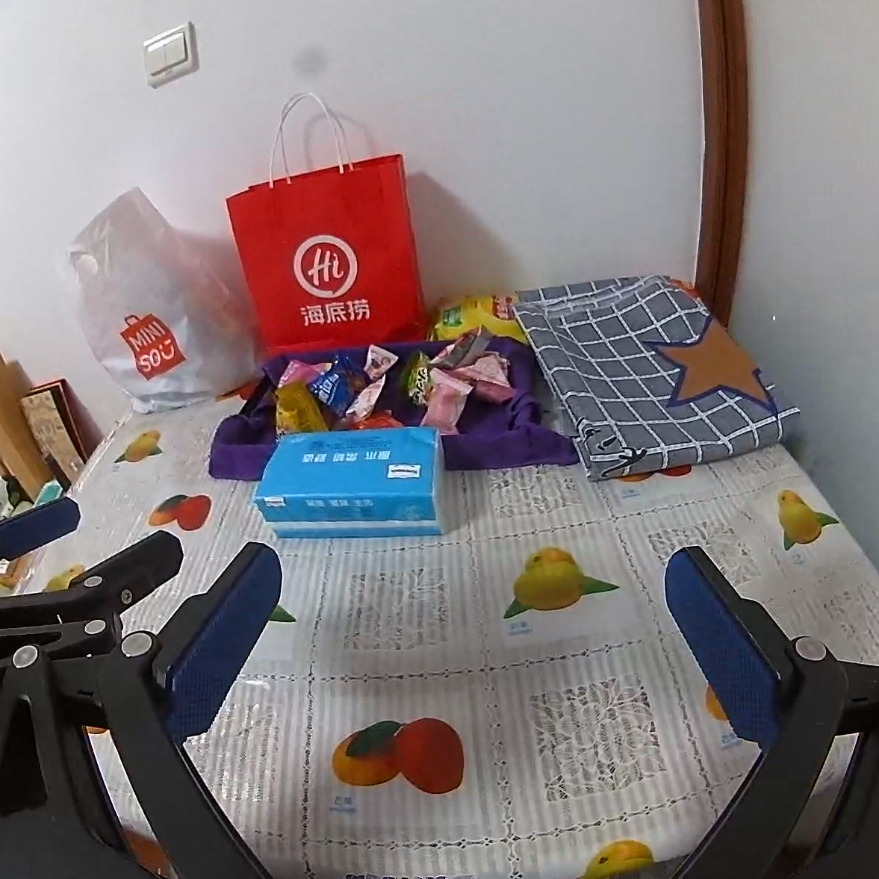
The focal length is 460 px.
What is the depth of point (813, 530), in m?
0.325
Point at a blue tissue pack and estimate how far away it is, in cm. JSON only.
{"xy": [334, 482], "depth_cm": 35.6}
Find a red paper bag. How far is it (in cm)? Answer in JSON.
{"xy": [325, 243], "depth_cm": 51.9}
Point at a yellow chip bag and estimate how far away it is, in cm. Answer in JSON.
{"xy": [466, 314], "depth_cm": 62.9}
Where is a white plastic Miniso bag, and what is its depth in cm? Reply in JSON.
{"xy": [172, 334], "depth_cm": 51.7}
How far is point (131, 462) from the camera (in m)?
0.482
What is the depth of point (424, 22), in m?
0.440
